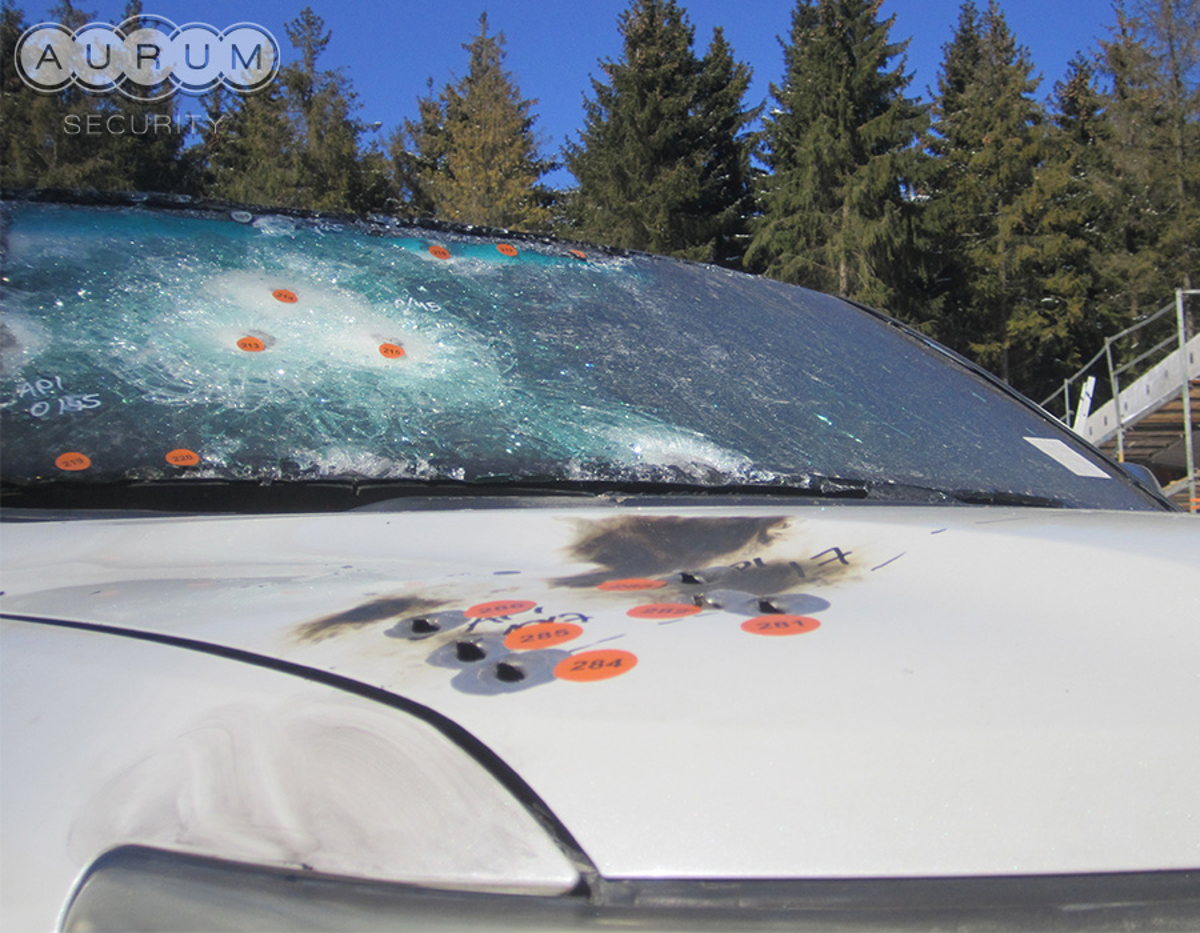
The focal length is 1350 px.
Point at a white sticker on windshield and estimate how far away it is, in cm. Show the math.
Pixel: (1068, 457)
Opposite edges: (1027, 437), (1110, 479)
Span in the image = sqrt((1110 - 1027)^2 + (479 - 437)^2) = 93 px
Real span: about 9.2 cm
Depth = focal length * real span / span in the image = 1350 * 9.2 / 93 = 133.5 cm
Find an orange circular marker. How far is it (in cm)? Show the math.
Pixel: (595, 665)
Opposite edges: (555, 671), (636, 660)
Span in the image = sqrt((636 - 555)^2 + (671 - 660)^2) = 82 px
Real span: about 4.6 cm
Depth = focal length * real span / span in the image = 1350 * 4.6 / 82 = 75.7 cm
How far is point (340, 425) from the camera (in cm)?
115.1
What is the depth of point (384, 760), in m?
0.714
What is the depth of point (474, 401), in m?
1.212
